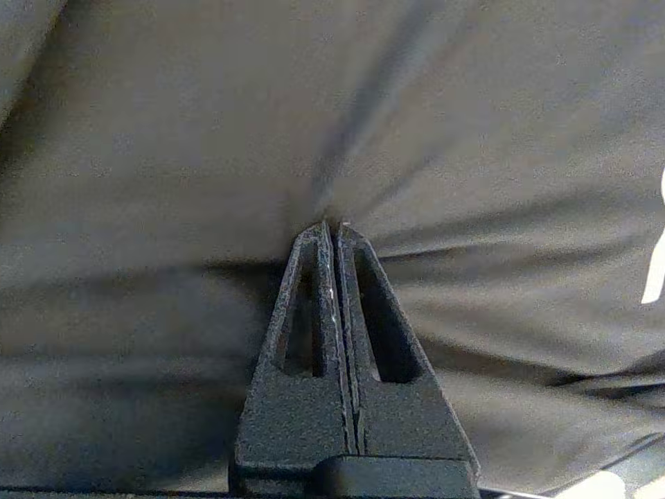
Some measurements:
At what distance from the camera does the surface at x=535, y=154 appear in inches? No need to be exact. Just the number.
6
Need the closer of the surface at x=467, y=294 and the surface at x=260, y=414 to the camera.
surface at x=260, y=414
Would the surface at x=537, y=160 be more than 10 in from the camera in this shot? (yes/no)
no
